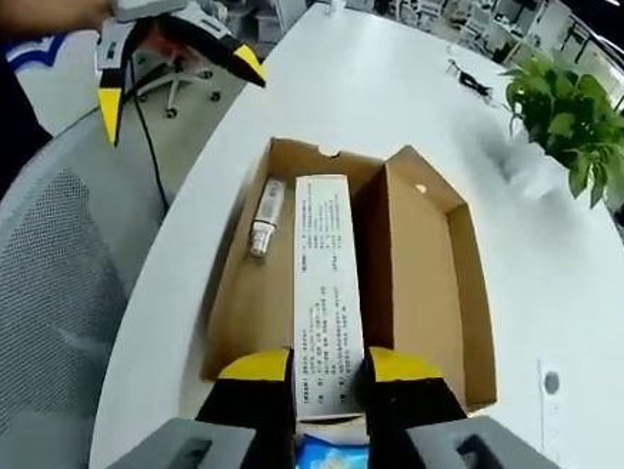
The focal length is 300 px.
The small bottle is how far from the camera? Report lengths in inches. 14.2
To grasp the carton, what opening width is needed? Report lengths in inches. 1.1
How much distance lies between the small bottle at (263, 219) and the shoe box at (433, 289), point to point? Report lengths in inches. 8.6
